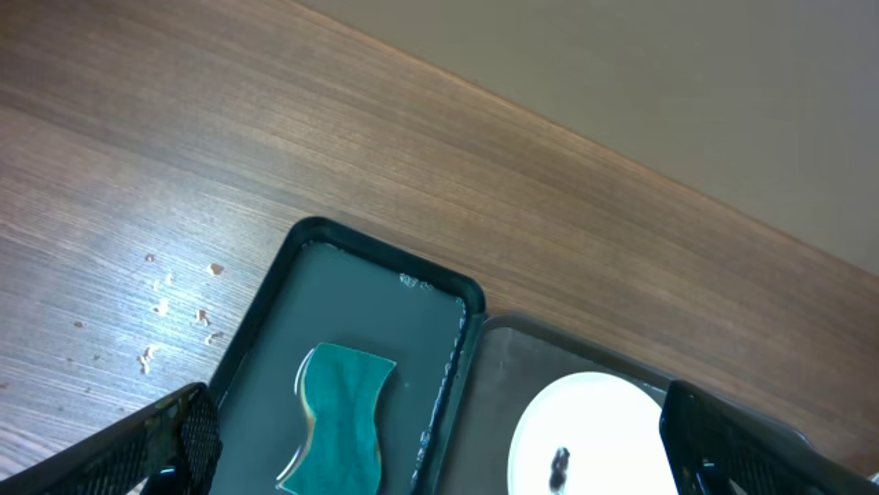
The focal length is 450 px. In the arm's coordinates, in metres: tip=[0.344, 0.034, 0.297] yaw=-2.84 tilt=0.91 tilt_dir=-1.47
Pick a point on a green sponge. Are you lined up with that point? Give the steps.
Green sponge: at (337, 468)
Spot straight below the gripper: (347, 436)
Offset right in the picture ≈ -0.006 m
Offset up in the picture ≈ -0.022 m
Picture right, in the arm's axes = (cos(yaw), sin(yaw)) = (cos(-2.84), sin(-2.84)) = (-0.955, -0.297)
Picture up, in the arm's axes = (-sin(yaw), cos(yaw)) = (0.297, -0.955)
Move = offset right × picture right + offset up × picture up = -0.006 × (-0.955, -0.297) + (-0.022) × (0.297, -0.955) = (-0.001, 0.023) m
Goal = tip + move = (0.344, 0.034) + (-0.001, 0.023) = (0.343, 0.057) m
Length of the move = √((-0.001)² + 0.023²) = 0.023 m
Lined up (within 0.02 m)? 0.023 ≥ 0.02, so no
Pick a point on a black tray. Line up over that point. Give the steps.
Black tray: at (339, 275)
Spot straight below the gripper: (347, 436)
Offset right in the picture ≈ -0.018 m
Offset up in the picture ≈ 0.140 m
Picture right, in the arm's axes = (cos(yaw), sin(yaw)) = (cos(-2.84), sin(-2.84)) = (-0.955, -0.297)
Picture up, in the arm's axes = (-sin(yaw), cos(yaw)) = (0.297, -0.955)
Move = offset right × picture right + offset up × picture up = -0.018 × (-0.955, -0.297) + 0.140 × (0.297, -0.955) = (0.059, -0.128) m
Goal = tip + move = (0.344, 0.034) + (0.059, -0.128) = (0.403, -0.094) m
Length of the move = √(0.059² + (-0.128)²) = 0.141 m
Lined up before the move (within 0.02 m)? 0.141 ≥ 0.02, so no
